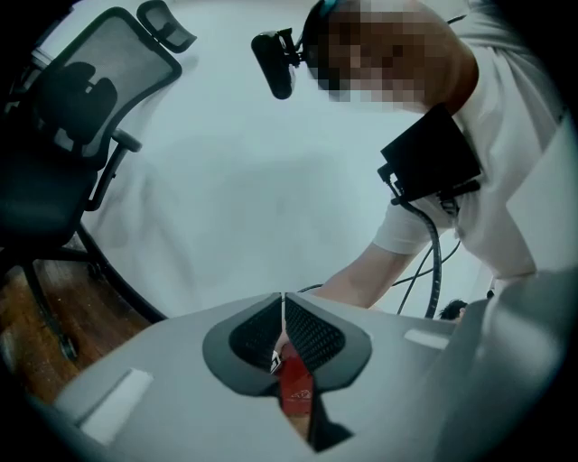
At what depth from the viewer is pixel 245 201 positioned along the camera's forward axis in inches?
14.66

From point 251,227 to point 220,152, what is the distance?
245 mm

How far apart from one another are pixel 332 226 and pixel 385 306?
439 mm

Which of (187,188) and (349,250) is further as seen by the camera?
(349,250)

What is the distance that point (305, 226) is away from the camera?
16.02 inches

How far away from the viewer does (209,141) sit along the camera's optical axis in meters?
0.336

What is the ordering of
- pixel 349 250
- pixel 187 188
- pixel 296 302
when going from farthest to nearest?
pixel 349 250 → pixel 187 188 → pixel 296 302

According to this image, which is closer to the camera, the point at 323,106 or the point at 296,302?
the point at 296,302

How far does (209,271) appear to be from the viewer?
0.372 meters

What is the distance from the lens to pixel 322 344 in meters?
0.066

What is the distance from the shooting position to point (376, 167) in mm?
429

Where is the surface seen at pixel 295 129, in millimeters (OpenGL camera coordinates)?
(23, 319, -376)

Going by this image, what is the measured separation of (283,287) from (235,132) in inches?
19.87

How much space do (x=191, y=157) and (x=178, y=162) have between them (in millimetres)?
45

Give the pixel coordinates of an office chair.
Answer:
(63, 153)

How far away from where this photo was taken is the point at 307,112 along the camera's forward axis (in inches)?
14.79

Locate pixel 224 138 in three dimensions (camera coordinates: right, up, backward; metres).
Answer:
(-0.193, 0.275, -0.344)

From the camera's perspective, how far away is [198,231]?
0.354 metres
